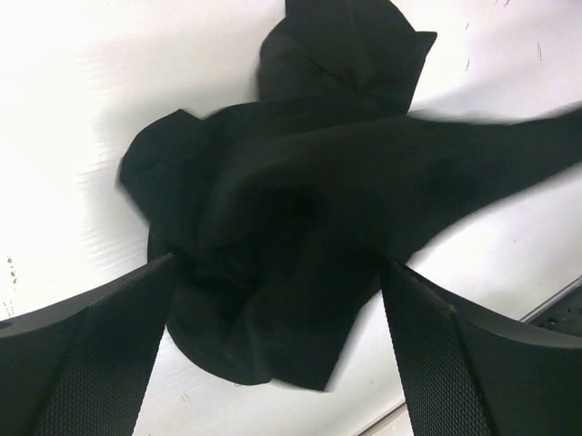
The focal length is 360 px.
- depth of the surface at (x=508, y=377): 6cm.
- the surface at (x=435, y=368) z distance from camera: 9cm.
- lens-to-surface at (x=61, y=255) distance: 23cm.
